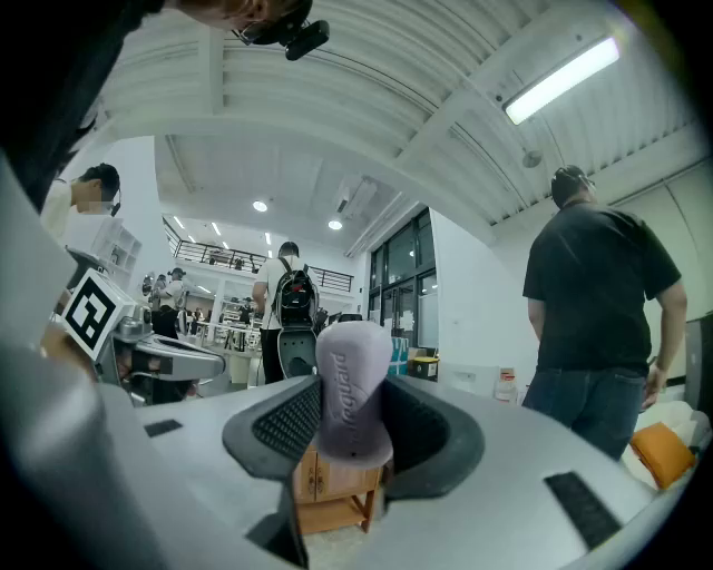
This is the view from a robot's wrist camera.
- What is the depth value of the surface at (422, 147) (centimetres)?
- The depth is 118.2 cm.
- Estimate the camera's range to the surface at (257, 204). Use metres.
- Close to 4.467 m.
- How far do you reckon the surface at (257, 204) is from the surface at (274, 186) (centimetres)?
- About 76.3 cm.
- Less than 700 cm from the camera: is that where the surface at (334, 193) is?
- Yes.
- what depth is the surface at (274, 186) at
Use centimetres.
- Depth: 438.6 cm.
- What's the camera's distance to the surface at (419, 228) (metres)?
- Depth: 4.377 m.
